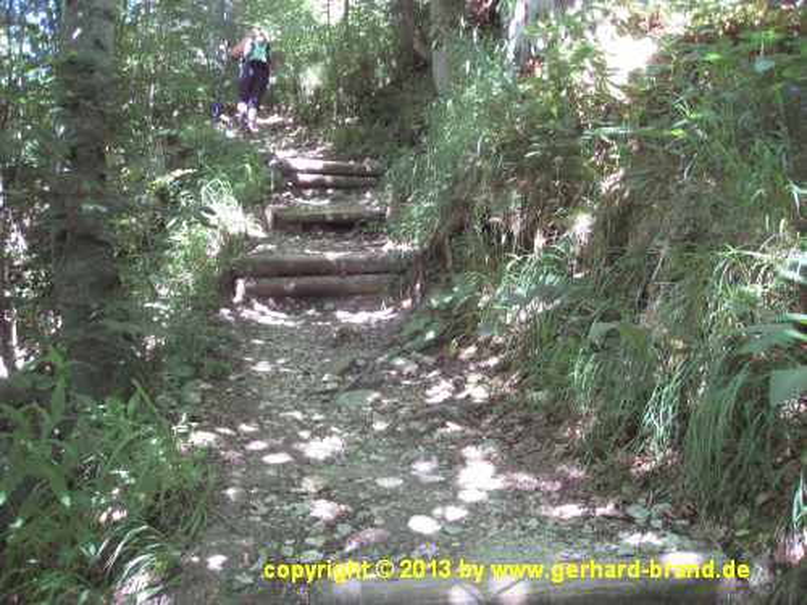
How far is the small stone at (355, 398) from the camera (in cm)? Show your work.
Edge pixels: (336, 401), (380, 395)
Actual size ≈ 26.5 cm
Apparent size = sqrt((380 - 336)^2 + (401 - 395)^2) = 44 px
Focal length ≈ 670 px
Distance from the camera = focal length * actual size / apparent size = 670 * 26.5 / 44 = 403.5 cm
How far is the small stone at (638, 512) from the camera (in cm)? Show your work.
Edge pixels: (627, 505), (646, 523)
Actual size ≈ 10.3 cm
Apparent size = sqrt((646 - 627)^2 + (523 - 505)^2) = 26 px
Distance from the camera = focal length * actual size / apparent size = 670 * 10.3 / 26 = 265.4 cm
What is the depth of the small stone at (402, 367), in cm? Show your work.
Edge pixels: (390, 363), (418, 368)
Actual size ≈ 18.4 cm
Apparent size = sqrt((418 - 390)^2 + (368 - 363)^2) = 28 px
Distance from the camera = focal length * actual size / apparent size = 670 * 18.4 / 28 = 440.3 cm
